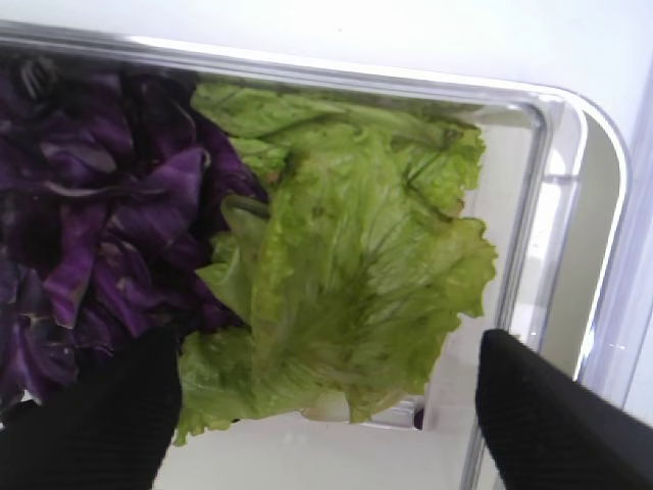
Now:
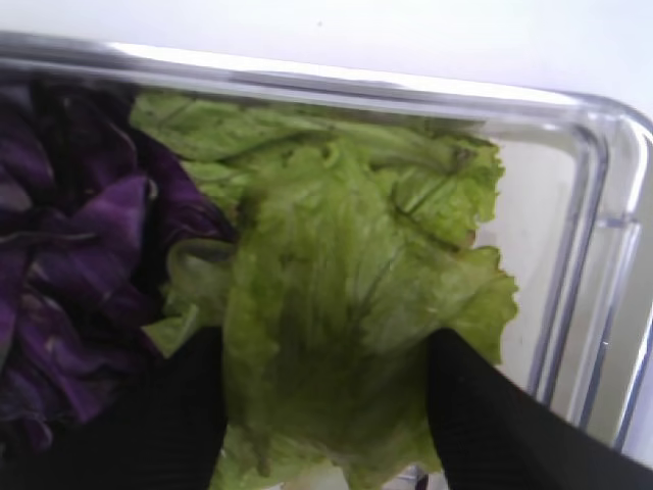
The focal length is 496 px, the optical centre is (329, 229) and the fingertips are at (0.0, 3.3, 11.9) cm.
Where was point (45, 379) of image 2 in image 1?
[112, 317]
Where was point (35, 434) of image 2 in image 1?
[101, 360]
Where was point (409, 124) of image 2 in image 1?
[410, 109]
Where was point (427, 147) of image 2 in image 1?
[423, 128]
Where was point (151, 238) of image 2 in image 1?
[204, 198]
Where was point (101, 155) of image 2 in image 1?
[167, 131]
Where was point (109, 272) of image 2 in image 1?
[172, 223]
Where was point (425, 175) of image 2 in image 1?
[423, 150]
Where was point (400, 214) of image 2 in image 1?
[410, 188]
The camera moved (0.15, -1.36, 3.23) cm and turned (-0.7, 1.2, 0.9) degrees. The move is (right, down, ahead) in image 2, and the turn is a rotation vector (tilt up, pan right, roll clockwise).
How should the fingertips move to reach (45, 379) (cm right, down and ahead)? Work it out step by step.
Same point in image 1: (112, 317)
Lens distortion: small
With the camera's turn undone = (112, 317) rotated by (0.7, -1.2, -0.9) degrees = (101, 315)
Disparity in y = 315 - 379 = -64 px
Pixels from centre = 315 - 229 = 86 px
Depth = (focal length × move down - pixels from centre × move ahead) / disparity = (496 × (-1.36) - 86 × 3.23) / (-64) = (-674.56 - 277.78) / (-64) = -952.34 / (-64) = 14.9 cm
Right of the camera ≈ -8.4 cm
Down from the camera ≈ 4.4 cm
From the fingertips = (right, down, depth) - fingertips = (-8.4, 4.4, 14.9) - (0.0, 3.3, 11.9) = (-8.4, 1.1, 3.0) cm
If I closed now, would that point be between the fingertips? no
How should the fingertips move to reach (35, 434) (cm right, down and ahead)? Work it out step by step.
Same point in image 1: (101, 360)
Lens distortion: small
With the camera's turn undone = (101, 360) rotated by (0.7, -1.2, -0.9) degrees = (91, 358)
Disparity in y = 358 - 434 = -76 px
Pixels from centre = 358 - 229 = 129 px
Depth = (focal length × move down - pixels from centre × move ahead) / disparity = (496 × (-1.36) - 129 × 3.23) / (-76) = (-674.56 - 416.67) / (-76) = -1091.23 / (-76) = 14.4 cm
Right of the camera = (x - centre x) × depth / focal length = (35 - 329) × 14.4 / 496 = -8.5 cm
Down from the camera = (y - centre y) × depth / focal length = (434 - 229) × 14.4 / 496 = 6.0 cm
From the fingertips = (right, down, depth) - fingertips = (-8.5, 6.0, 14.4) - (0.0, 3.3, 11.9) = (-8.5, 2.7, 2.5) cm
If I closed now, would that point be between the fingertips? no
